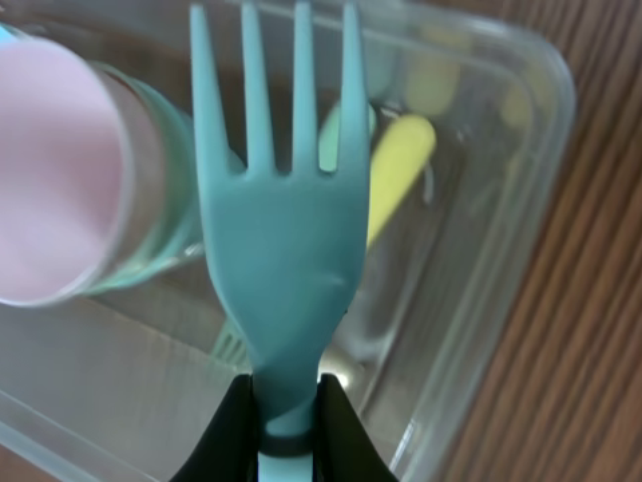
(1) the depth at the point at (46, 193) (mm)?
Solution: 114
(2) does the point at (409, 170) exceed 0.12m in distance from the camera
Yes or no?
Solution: yes
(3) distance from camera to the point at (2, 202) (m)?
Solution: 0.117
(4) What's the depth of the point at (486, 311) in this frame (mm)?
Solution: 210
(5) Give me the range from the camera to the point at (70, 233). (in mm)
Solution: 114
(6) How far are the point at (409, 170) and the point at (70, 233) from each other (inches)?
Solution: 5.6
